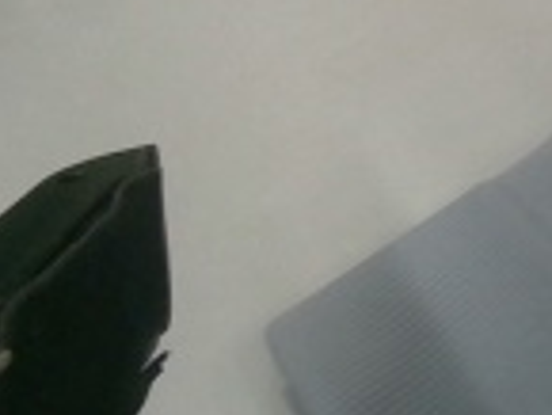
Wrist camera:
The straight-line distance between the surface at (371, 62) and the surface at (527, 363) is 10 centimeters.
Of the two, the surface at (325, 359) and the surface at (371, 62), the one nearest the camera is the surface at (325, 359).
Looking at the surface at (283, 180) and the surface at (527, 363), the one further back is the surface at (283, 180).
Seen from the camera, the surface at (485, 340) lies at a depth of 16 centimeters.
